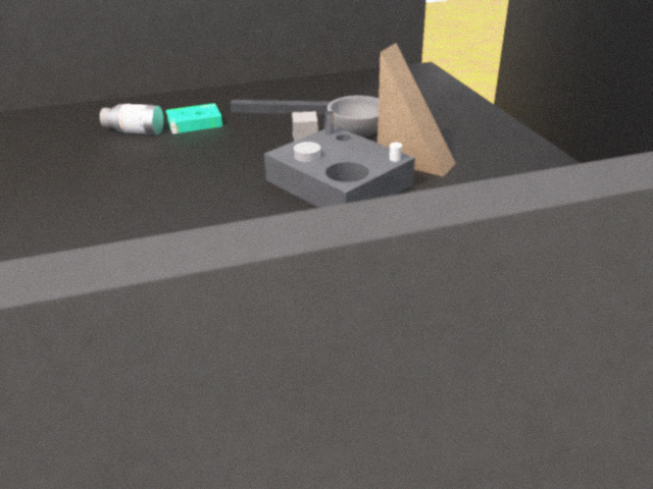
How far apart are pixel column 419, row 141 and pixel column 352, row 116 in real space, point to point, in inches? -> 8in
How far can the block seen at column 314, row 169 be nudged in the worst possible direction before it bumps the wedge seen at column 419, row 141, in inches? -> 1in
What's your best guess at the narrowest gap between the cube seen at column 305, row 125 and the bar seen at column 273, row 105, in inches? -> 3in
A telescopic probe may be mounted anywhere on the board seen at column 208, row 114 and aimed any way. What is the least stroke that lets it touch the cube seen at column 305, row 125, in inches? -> 5in
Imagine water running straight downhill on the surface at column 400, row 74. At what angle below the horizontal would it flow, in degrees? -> 57°
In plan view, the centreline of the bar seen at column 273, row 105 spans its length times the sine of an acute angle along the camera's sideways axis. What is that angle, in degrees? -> 84°
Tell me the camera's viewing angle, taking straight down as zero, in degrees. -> 56°
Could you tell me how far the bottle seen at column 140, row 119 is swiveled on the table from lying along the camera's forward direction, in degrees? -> 80°
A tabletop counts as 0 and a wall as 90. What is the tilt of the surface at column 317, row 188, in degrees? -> 90°
